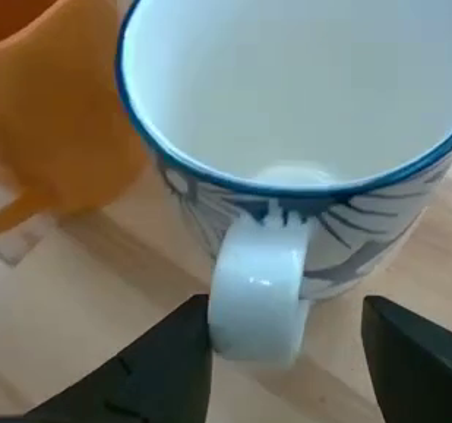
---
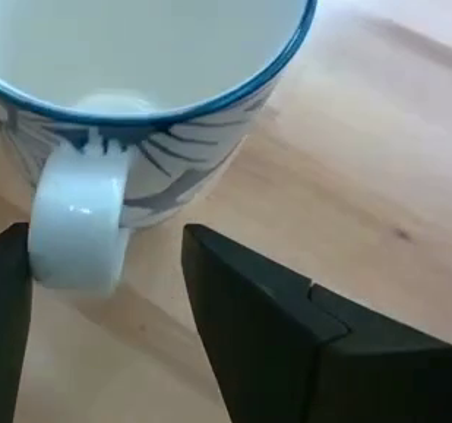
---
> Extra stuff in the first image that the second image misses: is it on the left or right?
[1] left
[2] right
1
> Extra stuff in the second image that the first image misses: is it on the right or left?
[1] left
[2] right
2
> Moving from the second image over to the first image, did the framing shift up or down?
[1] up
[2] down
1
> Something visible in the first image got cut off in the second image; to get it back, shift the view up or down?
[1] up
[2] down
1
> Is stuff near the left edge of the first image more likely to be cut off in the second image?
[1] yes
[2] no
1
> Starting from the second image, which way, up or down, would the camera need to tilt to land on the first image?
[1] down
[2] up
2
